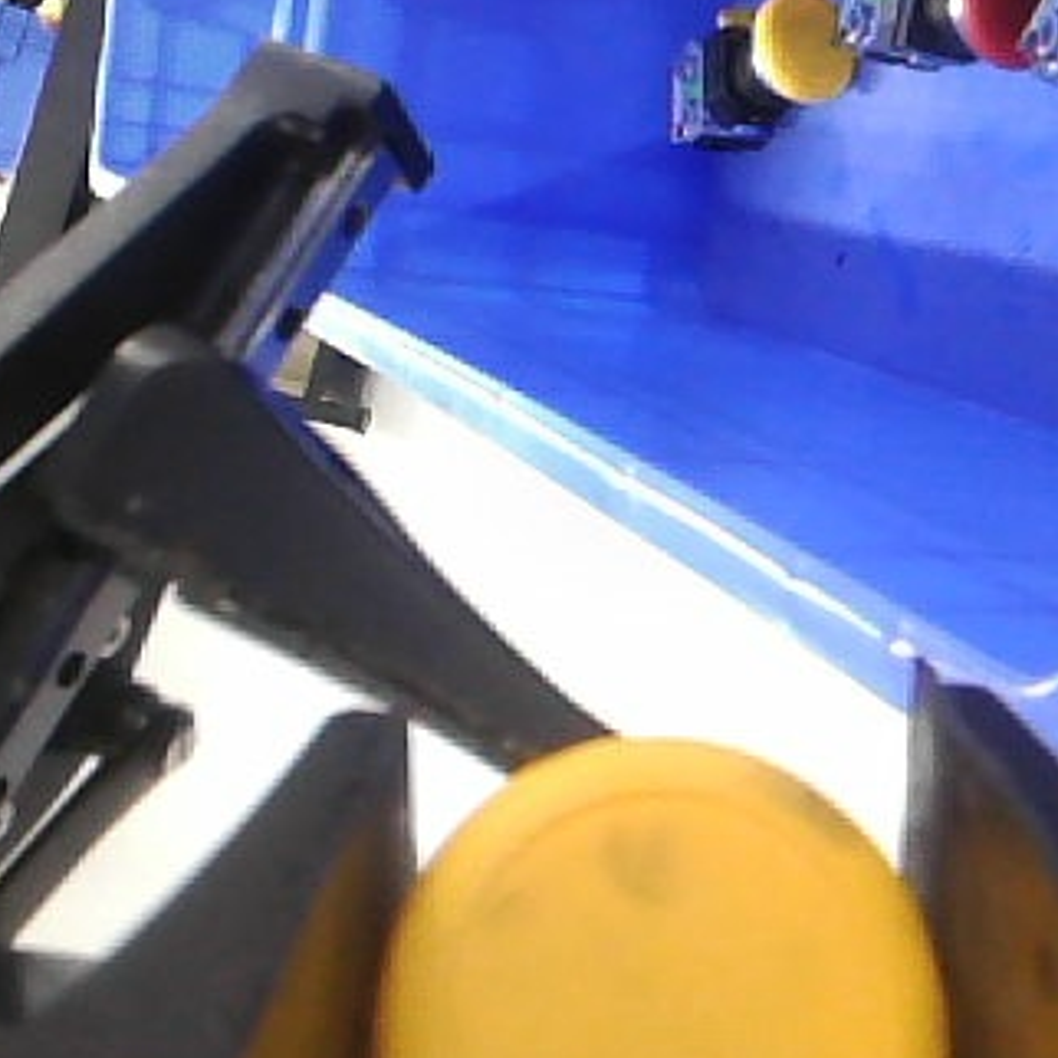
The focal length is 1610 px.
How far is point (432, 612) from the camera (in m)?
0.18
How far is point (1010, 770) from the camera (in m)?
0.10
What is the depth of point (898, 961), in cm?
10.1
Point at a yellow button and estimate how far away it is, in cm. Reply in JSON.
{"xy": [665, 980], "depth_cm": 9.9}
